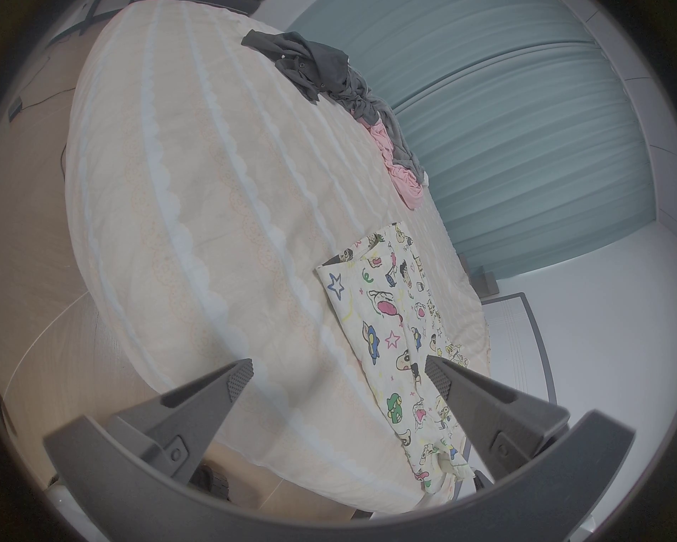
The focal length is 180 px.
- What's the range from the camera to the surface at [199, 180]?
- 0.123 m.
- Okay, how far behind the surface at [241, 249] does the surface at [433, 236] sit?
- 0.593 m.
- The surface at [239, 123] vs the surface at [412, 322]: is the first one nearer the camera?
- Yes.
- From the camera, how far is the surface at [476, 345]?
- 0.622 m.
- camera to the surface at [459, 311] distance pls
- 0.704 m.
